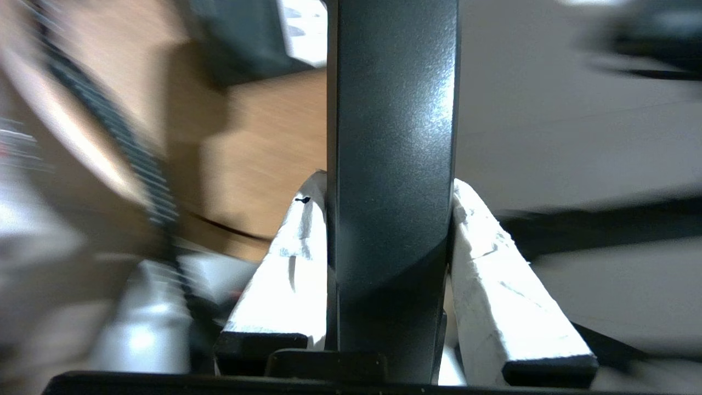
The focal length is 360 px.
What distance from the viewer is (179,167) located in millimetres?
235

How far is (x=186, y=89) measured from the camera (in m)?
0.240

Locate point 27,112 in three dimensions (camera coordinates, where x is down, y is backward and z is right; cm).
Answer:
(-4.8, -18.6, -17.0)

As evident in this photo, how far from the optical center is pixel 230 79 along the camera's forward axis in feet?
0.781

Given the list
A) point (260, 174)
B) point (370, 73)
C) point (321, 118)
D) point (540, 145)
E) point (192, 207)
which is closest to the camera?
point (370, 73)

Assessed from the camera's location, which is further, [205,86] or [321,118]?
[321,118]

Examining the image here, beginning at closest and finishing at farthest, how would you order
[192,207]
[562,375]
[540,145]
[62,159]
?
[562,375], [62,159], [192,207], [540,145]

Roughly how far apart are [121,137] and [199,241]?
82 millimetres

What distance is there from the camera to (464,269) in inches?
3.12

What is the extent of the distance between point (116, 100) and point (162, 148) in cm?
3.7

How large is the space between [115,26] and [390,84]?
21.3cm

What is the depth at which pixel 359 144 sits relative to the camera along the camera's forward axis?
8.5 cm

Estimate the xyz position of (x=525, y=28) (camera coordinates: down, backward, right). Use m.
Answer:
(-0.399, -0.794, 0.397)

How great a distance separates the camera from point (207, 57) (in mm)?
227

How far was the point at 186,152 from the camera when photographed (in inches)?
9.40

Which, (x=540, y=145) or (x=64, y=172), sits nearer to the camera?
(x=64, y=172)

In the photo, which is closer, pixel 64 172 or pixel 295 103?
pixel 64 172

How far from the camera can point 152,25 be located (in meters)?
0.226

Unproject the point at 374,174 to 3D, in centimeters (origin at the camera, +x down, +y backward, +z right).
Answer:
(-0.7, -8.7, 0.6)

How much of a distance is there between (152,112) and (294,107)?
0.118 metres

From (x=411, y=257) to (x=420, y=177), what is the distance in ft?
0.067

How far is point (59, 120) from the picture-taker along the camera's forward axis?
7.40 inches

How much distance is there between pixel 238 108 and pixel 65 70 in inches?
4.19
